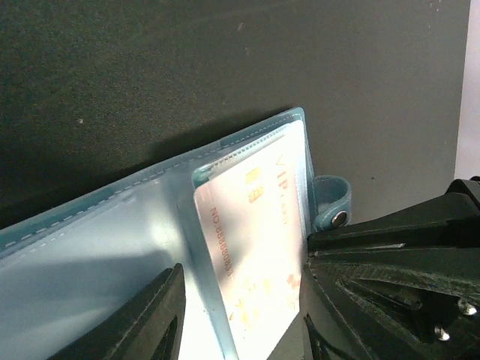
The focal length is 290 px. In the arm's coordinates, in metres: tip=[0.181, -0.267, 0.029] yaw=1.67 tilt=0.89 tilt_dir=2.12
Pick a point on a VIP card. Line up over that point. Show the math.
VIP card: pixel (254, 240)
Going straight down, the gripper lands at: (226, 277)
Gap right in the image ~ 0.015 m
Gap up in the image ~ 0.011 m
Image right, in the arm's axes = (cos(yaw), sin(yaw)) = (cos(1.67), sin(1.67)) = (-0.099, 0.995)
Image up, in the arm's axes = (-sin(yaw), cos(yaw)) = (-0.995, -0.099)
Move = gap right * image right + gap up * image up = 0.015 * (-0.099, 0.995) + 0.011 * (-0.995, -0.099) = (-0.012, 0.014) m
New position = tip + move = (0.181, -0.267) + (-0.012, 0.014) = (0.169, -0.253) m
Distance to move = sqrt((-0.012)**2 + 0.014**2) = 0.018 m
Lined up to begin with (within 0.02 m)? 0.018 < 0.02, so yes
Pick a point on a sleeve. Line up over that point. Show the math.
Sleeve: pixel (112, 232)
Going straight down, the gripper lands at: (226, 277)
Gap right in the image ~ -0.032 m
Gap up in the image ~ 0.020 m
Image right, in the arm's axes = (cos(yaw), sin(yaw)) = (cos(1.67), sin(1.67)) = (-0.099, 0.995)
Image up, in the arm's axes = (-sin(yaw), cos(yaw)) = (-0.995, -0.099)
Move = gap right * image right + gap up * image up = -0.032 * (-0.099, 0.995) + 0.020 * (-0.995, -0.099) = (-0.017, -0.034) m
New position = tip + move = (0.181, -0.267) + (-0.017, -0.034) = (0.164, -0.301) m
Distance to move = sqrt((-0.017)**2 + (-0.034)**2) = 0.038 m
Lined up to begin with (within 0.02 m)? 0.038 >= 0.02, so no
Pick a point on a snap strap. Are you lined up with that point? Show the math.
Snap strap: pixel (331, 204)
Going straight down, the gripper lands at: (226, 277)
Gap right in the image ~ 0.069 m
Gap up in the image ~ 0.017 m
Image right, in the arm's axes = (cos(yaw), sin(yaw)) = (cos(1.67), sin(1.67)) = (-0.099, 0.995)
Image up, in the arm's axes = (-sin(yaw), cos(yaw)) = (-0.995, -0.099)
Move = gap right * image right + gap up * image up = 0.069 * (-0.099, 0.995) + 0.017 * (-0.995, -0.099) = (-0.024, 0.067) m
New position = tip + move = (0.181, -0.267) + (-0.024, 0.067) = (0.157, -0.200) m
Distance to move = sqrt((-0.024)**2 + 0.067**2) = 0.071 m
Lined up (within 0.02 m)? 0.071 >= 0.02, so no
